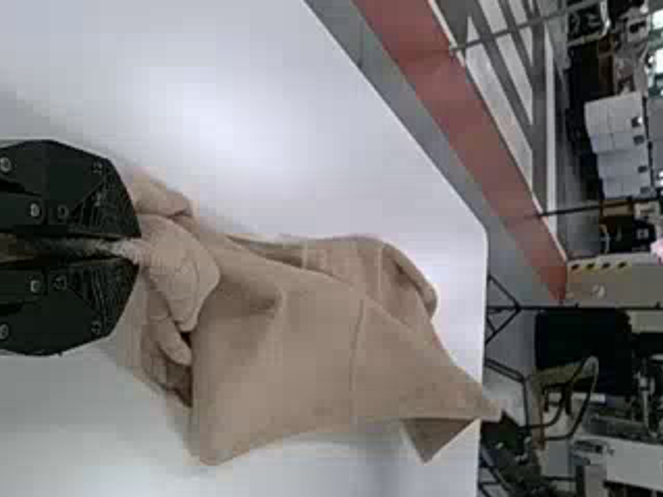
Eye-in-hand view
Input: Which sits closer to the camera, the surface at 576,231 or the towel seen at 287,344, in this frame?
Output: The towel seen at 287,344.
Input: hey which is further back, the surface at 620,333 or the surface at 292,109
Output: The surface at 620,333.
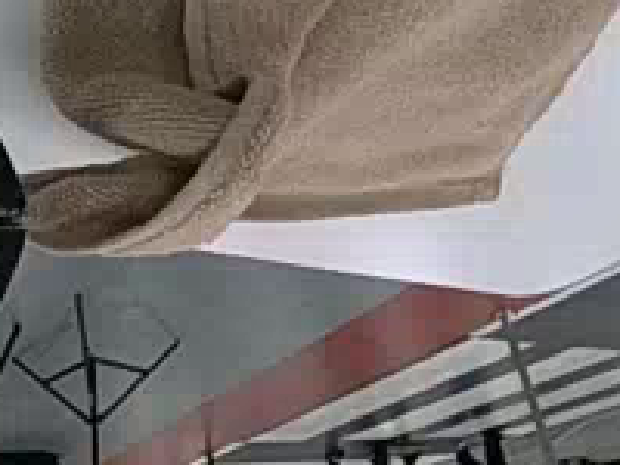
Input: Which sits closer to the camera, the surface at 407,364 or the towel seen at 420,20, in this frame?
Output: The towel seen at 420,20.
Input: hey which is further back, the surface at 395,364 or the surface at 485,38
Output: The surface at 395,364.
